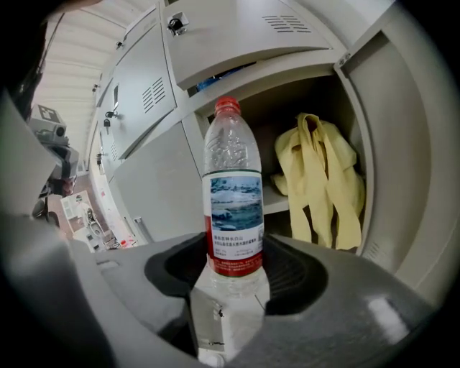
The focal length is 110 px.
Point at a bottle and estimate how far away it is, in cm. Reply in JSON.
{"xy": [232, 178], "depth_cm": 8.7}
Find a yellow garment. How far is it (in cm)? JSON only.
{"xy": [320, 178], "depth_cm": 17.7}
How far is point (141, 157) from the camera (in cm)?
19.3
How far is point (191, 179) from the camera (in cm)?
18.9
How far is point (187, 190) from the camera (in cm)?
19.5
